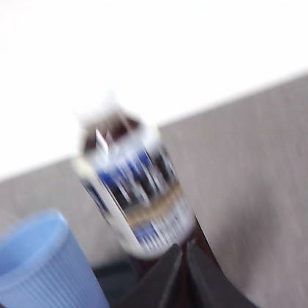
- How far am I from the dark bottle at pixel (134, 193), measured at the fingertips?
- 9.0 centimetres
